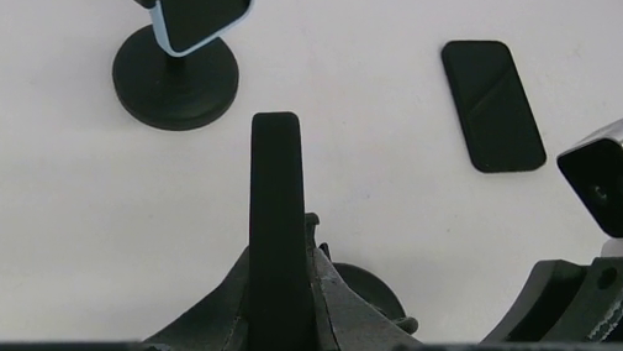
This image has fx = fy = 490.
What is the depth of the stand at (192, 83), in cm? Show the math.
Real size: about 11.0 cm
Edges: (112, 69), (236, 91)
Size in pixels = sqrt((236 - 112)^2 + (91 - 69)^2) = 126 px
Depth = focal length * real size / size in pixels = 490 * 11.0 / 126 = 42.8 cm
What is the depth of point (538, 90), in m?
0.511
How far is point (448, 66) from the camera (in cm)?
49.6
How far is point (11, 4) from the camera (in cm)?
44.7
